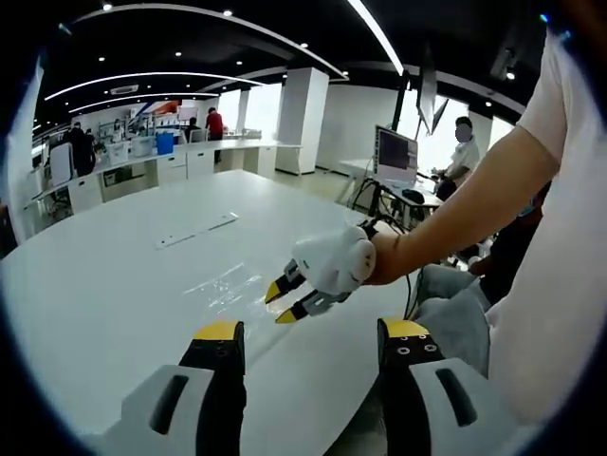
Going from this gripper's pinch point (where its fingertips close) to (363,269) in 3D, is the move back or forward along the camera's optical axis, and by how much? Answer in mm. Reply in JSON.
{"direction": "forward", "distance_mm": 47}

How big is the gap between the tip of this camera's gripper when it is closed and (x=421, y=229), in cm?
18.8

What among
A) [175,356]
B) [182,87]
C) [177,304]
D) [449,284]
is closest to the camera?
[175,356]

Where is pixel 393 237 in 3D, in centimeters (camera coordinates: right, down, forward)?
(11.1, 1.3, 24.9)

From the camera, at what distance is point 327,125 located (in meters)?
4.912

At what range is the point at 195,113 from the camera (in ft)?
13.625

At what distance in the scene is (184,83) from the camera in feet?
14.572

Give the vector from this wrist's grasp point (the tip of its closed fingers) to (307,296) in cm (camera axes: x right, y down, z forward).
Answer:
(0.1, 4.3, 13.9)

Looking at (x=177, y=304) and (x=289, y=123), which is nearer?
(x=177, y=304)

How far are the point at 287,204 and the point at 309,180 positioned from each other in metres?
3.459

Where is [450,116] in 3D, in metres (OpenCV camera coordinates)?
(3.050, -2.411, 3.032)

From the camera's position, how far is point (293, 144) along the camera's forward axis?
3.982 metres

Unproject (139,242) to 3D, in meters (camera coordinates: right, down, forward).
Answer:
(-0.500, 0.043, 0.438)

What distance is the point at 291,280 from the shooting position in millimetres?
278

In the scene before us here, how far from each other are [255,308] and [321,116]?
4.935 meters

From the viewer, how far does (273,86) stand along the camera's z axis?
4.746m

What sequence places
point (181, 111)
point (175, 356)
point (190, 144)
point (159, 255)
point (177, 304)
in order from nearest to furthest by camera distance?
point (175, 356), point (177, 304), point (159, 255), point (190, 144), point (181, 111)

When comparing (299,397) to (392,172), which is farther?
(392,172)

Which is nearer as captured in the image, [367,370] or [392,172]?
[367,370]

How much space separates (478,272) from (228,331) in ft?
3.925

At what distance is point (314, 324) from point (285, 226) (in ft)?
1.233

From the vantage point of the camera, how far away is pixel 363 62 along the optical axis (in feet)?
9.822

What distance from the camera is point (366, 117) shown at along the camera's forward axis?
14.131 feet

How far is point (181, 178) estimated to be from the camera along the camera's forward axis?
2110 millimetres

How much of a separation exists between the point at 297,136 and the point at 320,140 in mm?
1134

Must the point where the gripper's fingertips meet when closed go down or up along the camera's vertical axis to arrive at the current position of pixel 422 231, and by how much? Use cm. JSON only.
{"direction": "up", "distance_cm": 4.7}

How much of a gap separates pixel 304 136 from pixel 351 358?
14.989 ft
